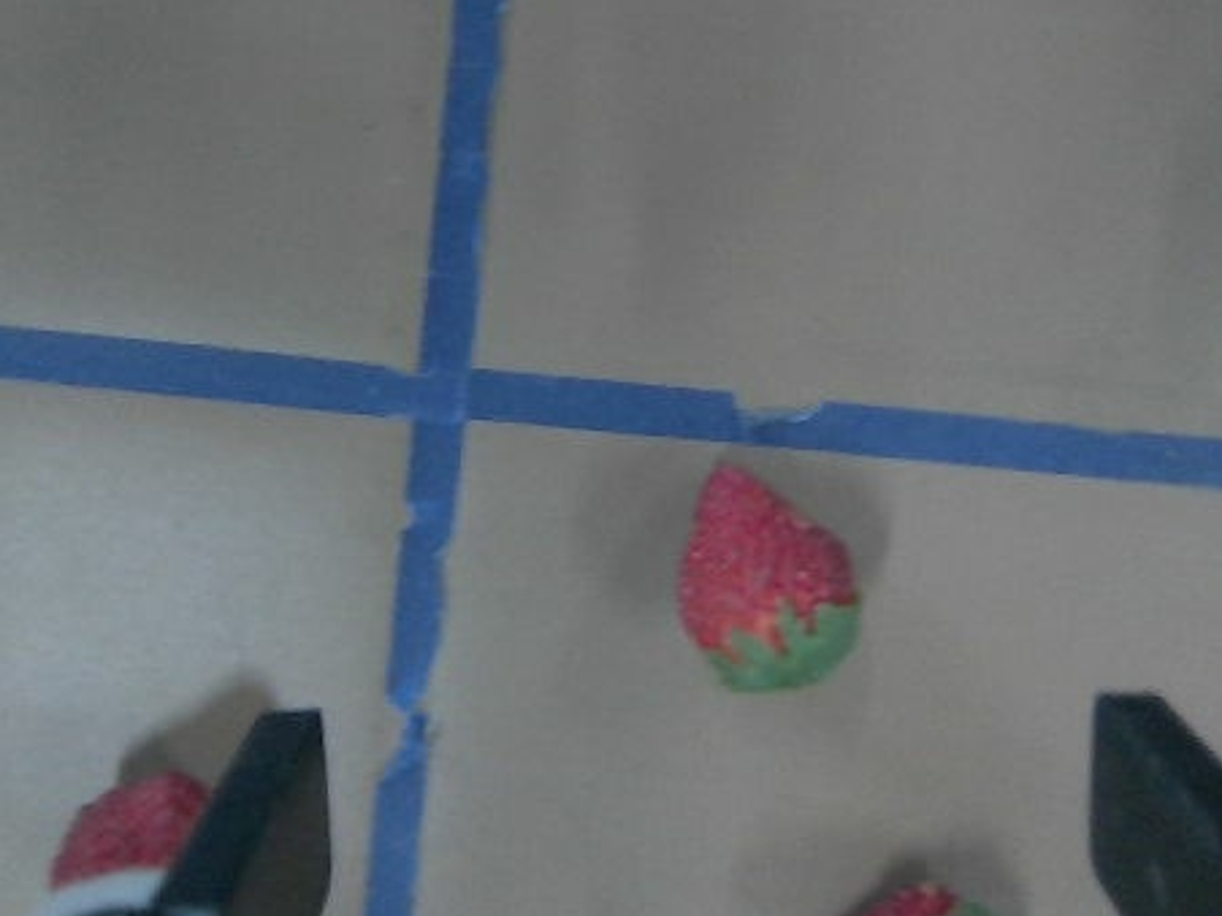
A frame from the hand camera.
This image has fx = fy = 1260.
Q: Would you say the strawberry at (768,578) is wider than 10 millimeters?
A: yes
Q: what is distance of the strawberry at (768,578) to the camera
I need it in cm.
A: 21.0 centimeters
